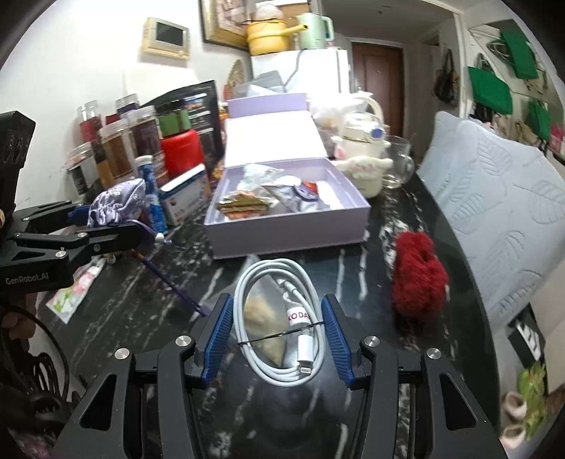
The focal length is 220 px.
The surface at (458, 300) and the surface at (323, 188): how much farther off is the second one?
24.5 cm.

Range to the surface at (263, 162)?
44.1 cm.

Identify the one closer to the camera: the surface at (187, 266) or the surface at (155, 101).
The surface at (187, 266).

